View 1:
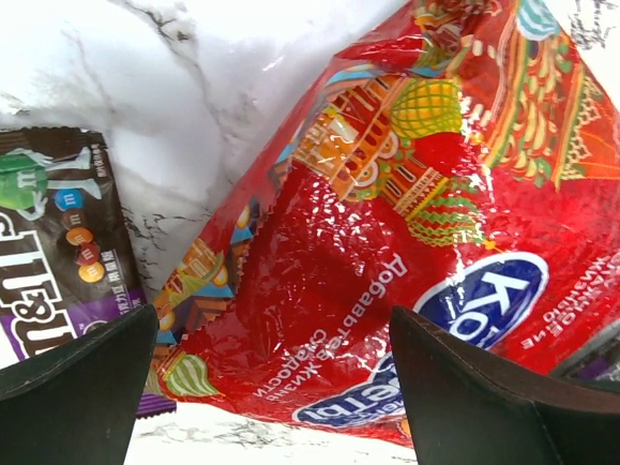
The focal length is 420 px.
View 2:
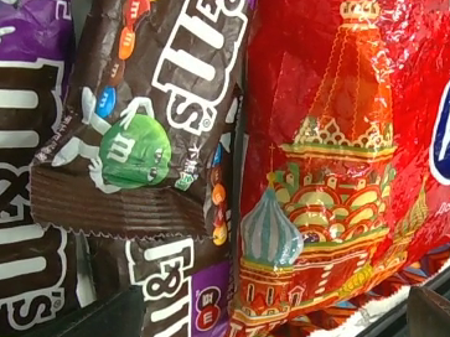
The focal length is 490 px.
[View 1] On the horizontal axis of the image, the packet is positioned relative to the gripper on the right.
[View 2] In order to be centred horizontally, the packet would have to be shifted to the right.
